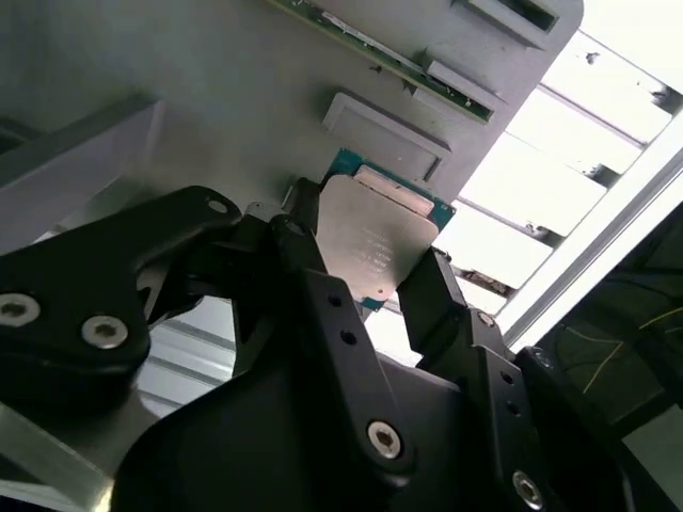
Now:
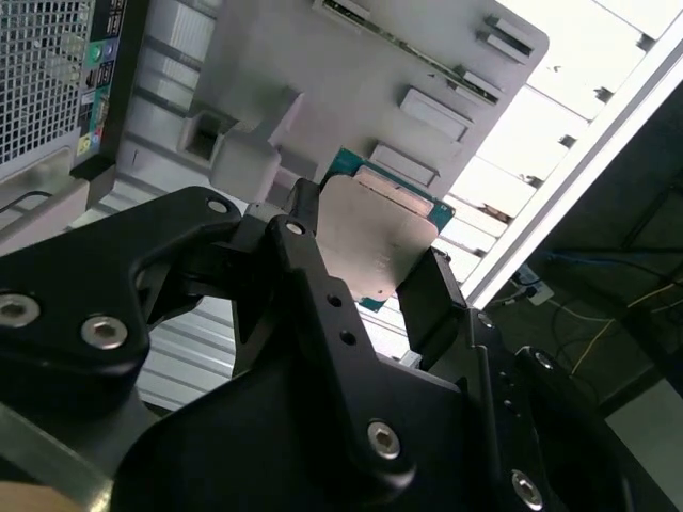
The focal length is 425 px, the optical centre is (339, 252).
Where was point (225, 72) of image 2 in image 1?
[29, 65]
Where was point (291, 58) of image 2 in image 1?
[134, 41]
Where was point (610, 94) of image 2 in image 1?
[681, 100]
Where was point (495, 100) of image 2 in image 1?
[487, 114]
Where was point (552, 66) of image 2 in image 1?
[584, 54]
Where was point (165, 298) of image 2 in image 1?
on the gripper
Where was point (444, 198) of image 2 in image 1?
hidden
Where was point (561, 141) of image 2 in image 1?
[594, 175]
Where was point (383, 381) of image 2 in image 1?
on the gripper
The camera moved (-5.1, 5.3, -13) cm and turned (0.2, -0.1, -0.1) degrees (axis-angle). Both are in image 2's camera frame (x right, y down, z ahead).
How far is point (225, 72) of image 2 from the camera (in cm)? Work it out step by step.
Match in image 1: (29, 65)
Lens distortion: small
Corrected for the turn = (29, 65) rotated by (-0.2, 0.1, 0.1) degrees = (31, 66)
Shift in x = 31 − 225 = -194 px
Pixels from centre = 31 − 339 = -308 px
Depth = (focal length × move right − pixels from centre × move ahead) ÷ shift = (425 × (-5.1) − (-308) × (-13)) ÷ (-194) = (-2167.5 − 4004) ÷ (-194) = -6171.5 ÷ (-194) = 31.8 cm
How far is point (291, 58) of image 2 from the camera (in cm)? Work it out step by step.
Match in image 1: (134, 41)
Lens distortion: small
Corrected for the turn = (134, 41) rotated by (-0.2, 0.1, 0.1) degrees = (136, 43)
Shift in x = 136 − 291 = -155 px
Pixels from centre = 136 − 339 = -203 px
Depth = (focal length × move right − pixels from centre × move ahead) ÷ shift = (425 × (-5.1) − (-203) × (-13)) ÷ (-155) = (-2167.5 − 2639) ÷ (-155) = -4806.5 ÷ (-155) = 31.0 cm
